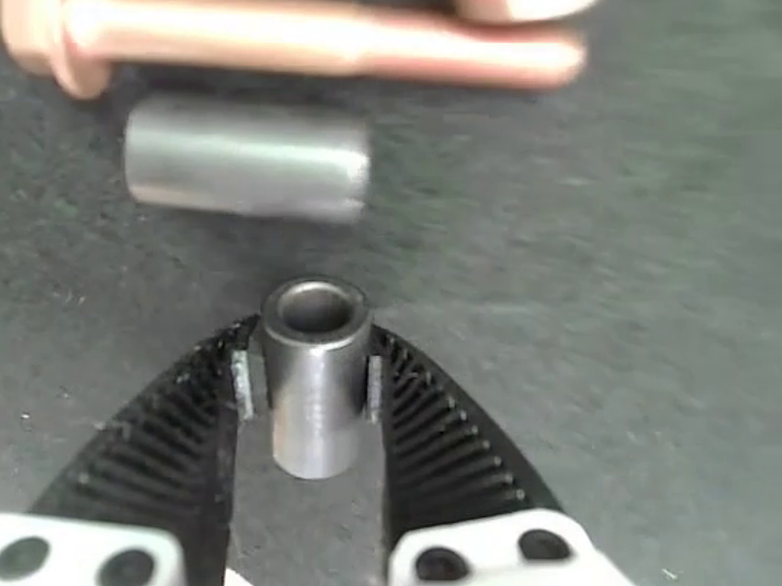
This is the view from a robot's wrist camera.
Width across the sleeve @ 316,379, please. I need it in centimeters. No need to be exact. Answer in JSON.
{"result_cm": 2}
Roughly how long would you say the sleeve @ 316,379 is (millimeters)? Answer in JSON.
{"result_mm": 40}
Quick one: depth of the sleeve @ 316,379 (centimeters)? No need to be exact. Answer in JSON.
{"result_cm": 12}
